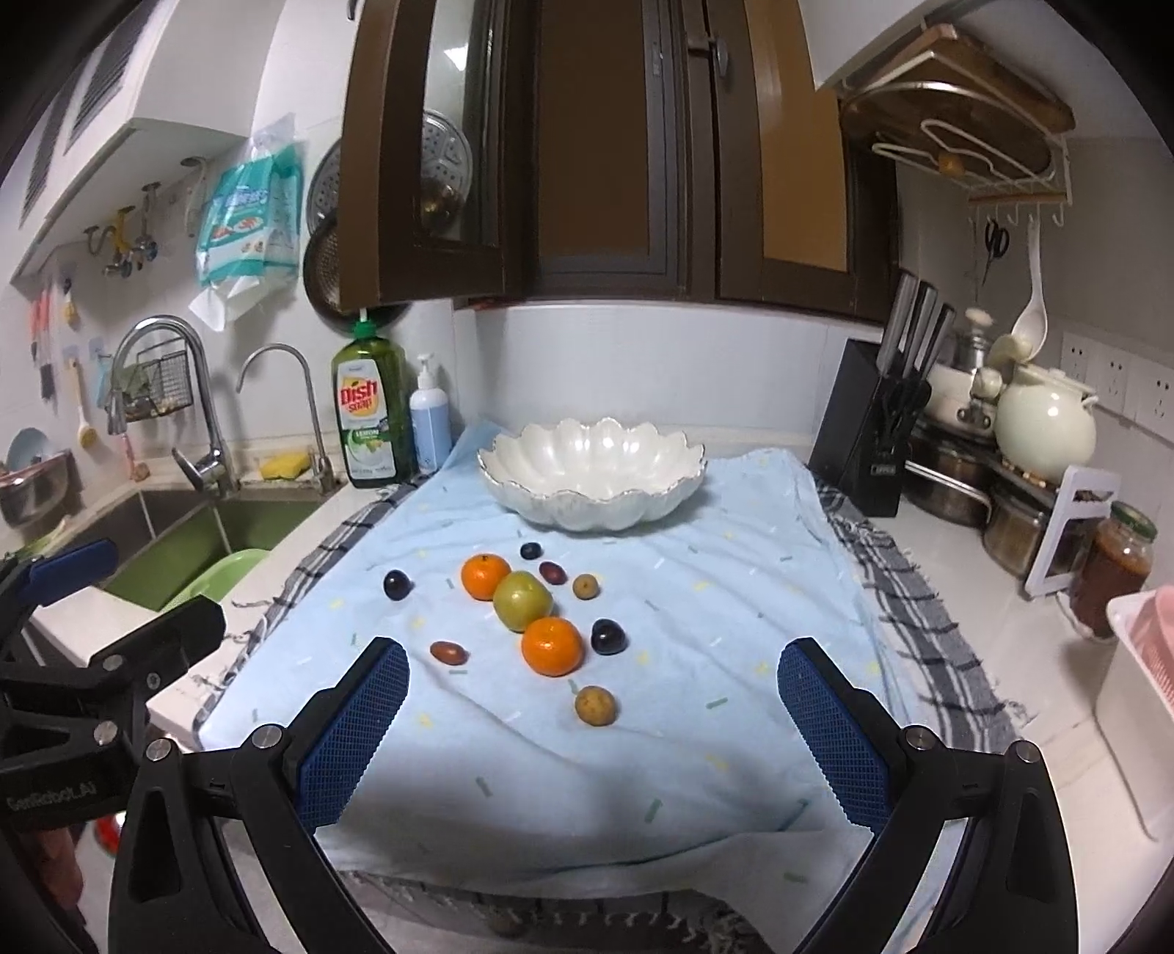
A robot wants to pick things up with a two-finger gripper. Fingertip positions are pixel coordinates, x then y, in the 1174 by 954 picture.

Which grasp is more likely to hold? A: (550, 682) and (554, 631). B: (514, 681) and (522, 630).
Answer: A

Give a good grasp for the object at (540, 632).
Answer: [[501, 660], [602, 648]]

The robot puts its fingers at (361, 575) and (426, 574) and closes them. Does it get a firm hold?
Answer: No

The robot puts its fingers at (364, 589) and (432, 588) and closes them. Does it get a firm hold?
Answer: Yes

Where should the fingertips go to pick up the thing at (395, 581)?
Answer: [[375, 590], [420, 589]]

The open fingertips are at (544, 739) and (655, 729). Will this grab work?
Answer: No

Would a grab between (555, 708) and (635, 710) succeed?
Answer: Yes

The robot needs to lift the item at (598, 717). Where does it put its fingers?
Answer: [[558, 710], [631, 710]]

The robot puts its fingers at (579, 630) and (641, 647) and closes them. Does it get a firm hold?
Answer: Yes

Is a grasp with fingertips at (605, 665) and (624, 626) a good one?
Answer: Yes

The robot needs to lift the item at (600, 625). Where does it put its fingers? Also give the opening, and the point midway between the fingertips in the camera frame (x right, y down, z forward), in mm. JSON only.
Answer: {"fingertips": [[586, 621], [629, 663]], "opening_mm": 59, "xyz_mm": [10, 104, 338]}

